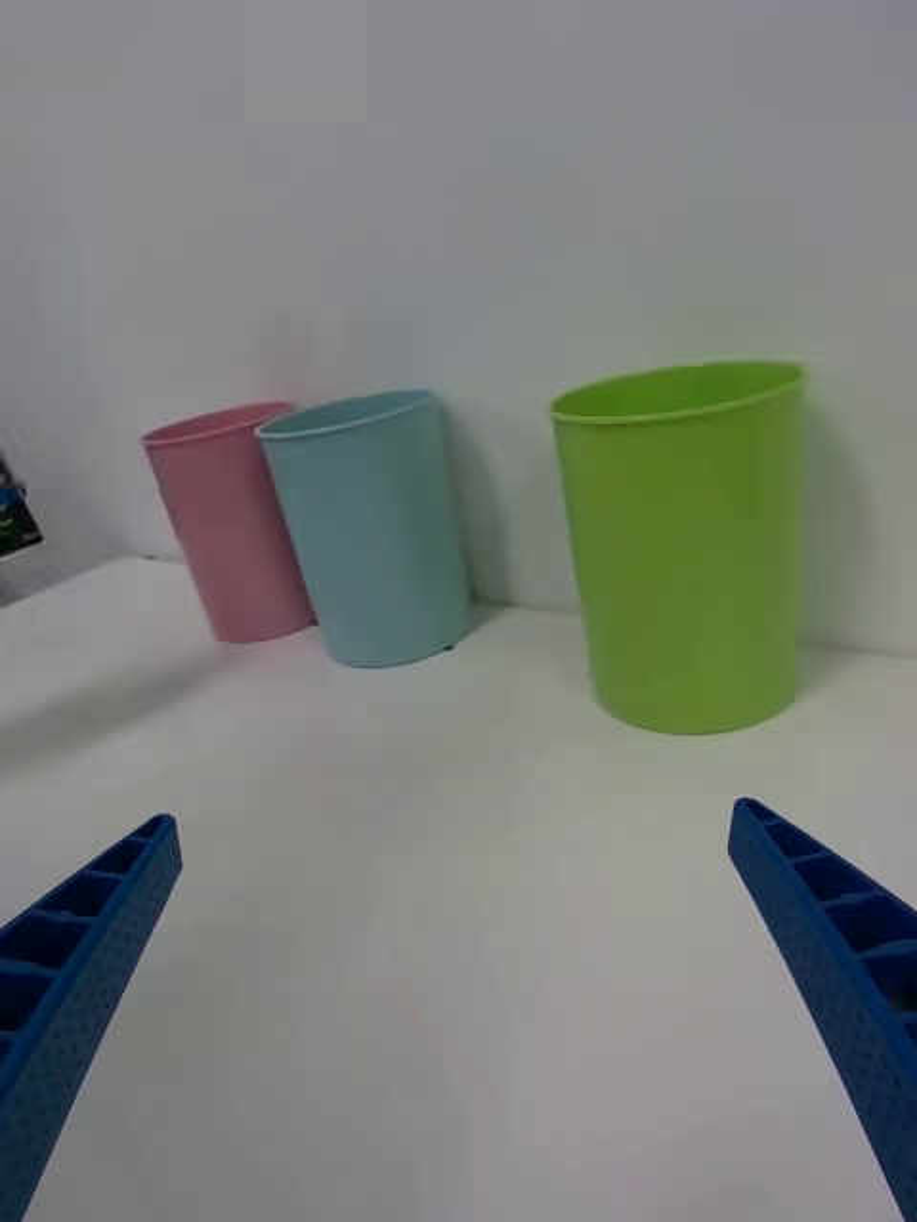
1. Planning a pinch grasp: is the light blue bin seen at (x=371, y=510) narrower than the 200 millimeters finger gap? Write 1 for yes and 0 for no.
1
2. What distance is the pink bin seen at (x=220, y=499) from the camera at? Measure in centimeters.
71 centimeters
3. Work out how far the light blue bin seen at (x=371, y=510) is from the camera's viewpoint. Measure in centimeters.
61 centimeters
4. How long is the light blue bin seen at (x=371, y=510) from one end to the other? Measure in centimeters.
25 centimeters
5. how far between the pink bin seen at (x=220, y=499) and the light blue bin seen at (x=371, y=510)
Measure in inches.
7 inches
